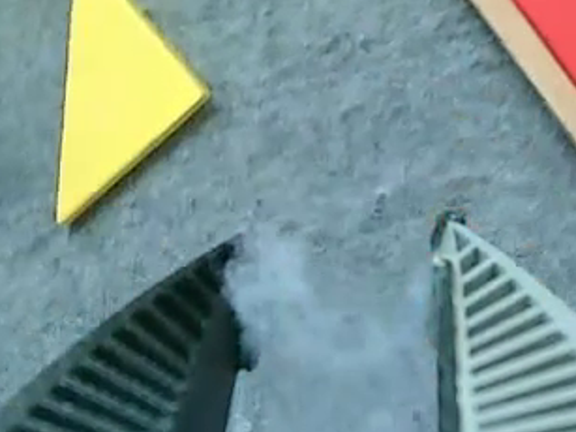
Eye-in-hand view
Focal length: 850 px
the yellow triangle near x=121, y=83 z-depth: 274 mm
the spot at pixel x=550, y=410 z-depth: 93 mm
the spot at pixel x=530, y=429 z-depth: 91 mm
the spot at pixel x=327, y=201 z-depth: 269 mm
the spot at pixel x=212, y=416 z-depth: 118 mm
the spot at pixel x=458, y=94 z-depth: 258 mm
